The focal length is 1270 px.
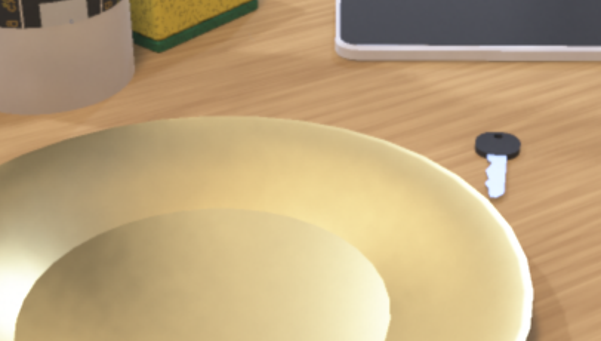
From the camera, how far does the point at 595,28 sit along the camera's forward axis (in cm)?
59.4

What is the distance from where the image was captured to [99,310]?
422mm

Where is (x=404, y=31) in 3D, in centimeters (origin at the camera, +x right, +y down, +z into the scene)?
(4.9, -6.5, 59.3)

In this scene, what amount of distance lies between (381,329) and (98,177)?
0.131 meters

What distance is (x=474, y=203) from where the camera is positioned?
1.468 ft

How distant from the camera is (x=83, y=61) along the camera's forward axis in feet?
1.771

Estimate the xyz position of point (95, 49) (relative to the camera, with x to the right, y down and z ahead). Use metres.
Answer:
(-0.086, -0.051, 0.541)

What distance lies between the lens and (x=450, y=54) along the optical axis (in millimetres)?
580

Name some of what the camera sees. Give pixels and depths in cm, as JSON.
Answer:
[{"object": "plate", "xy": [194, 303], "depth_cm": 42.4}, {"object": "key", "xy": [496, 159], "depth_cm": 50.3}, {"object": "phone", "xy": [490, 24], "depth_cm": 59.9}]

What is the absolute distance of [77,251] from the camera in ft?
1.479

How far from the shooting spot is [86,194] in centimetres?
47.1

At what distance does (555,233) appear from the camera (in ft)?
1.515
